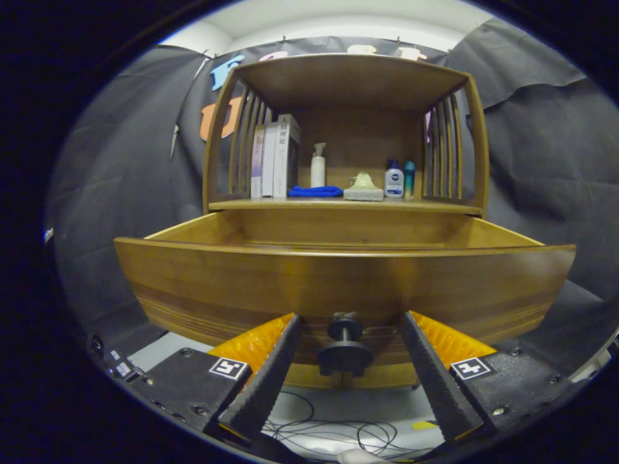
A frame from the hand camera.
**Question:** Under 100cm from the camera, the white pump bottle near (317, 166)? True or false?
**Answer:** true

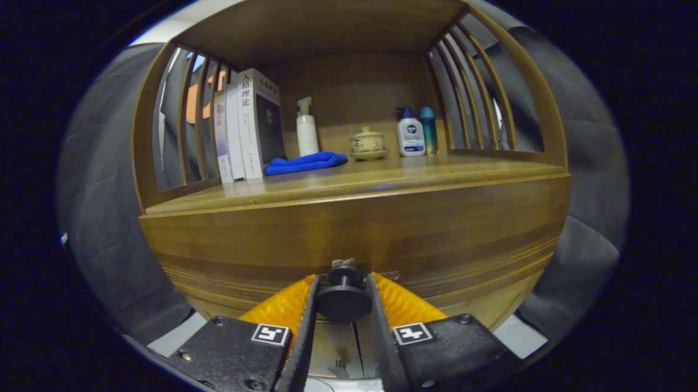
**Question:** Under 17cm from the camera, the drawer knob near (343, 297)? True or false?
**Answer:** true

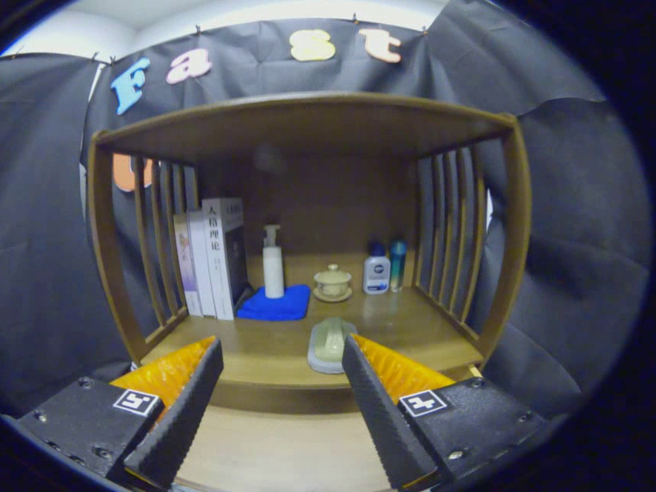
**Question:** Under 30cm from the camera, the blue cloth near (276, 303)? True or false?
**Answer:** false

